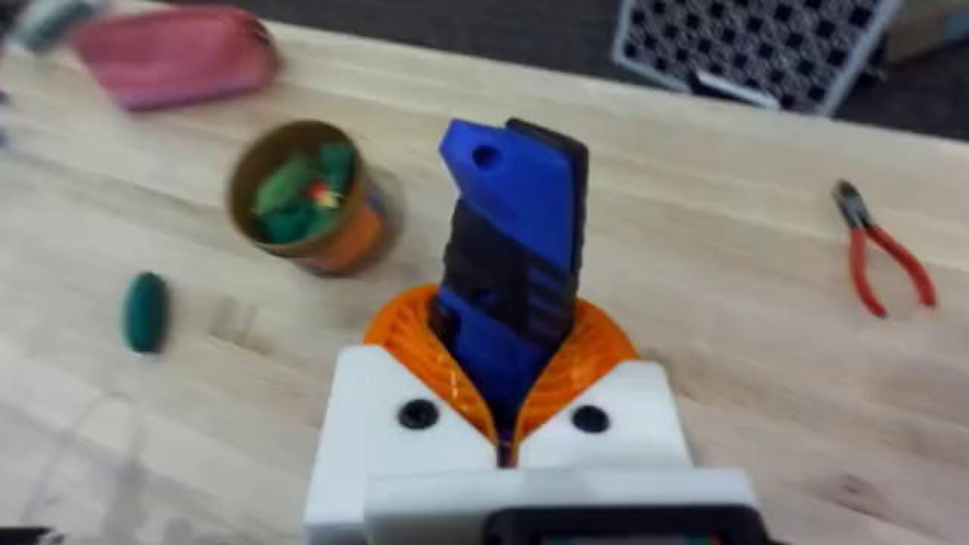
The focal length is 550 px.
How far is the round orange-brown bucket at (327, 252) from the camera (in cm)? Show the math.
Real size ≈ 15.3 cm
Edges: (236, 163), (383, 222)
Apparent size = sqrt((383 - 236)^2 + (222 - 163)^2) = 158 px
Depth = focal length * real size / apparent size = 550 * 15.3 / 158 = 53.3 cm
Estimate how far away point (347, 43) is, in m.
0.713
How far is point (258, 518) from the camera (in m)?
0.510
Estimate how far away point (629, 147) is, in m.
0.596
